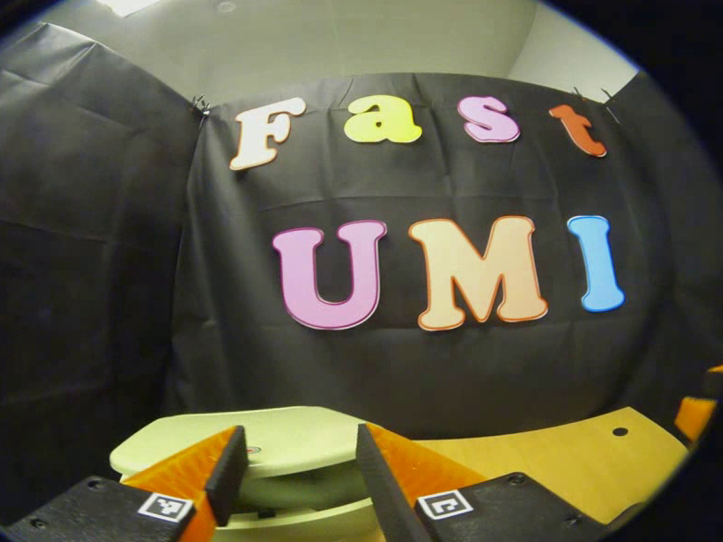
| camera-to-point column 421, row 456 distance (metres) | 0.098 |
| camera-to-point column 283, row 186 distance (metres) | 0.779 |
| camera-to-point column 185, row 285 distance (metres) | 0.756 |
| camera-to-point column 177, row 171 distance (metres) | 0.757 |
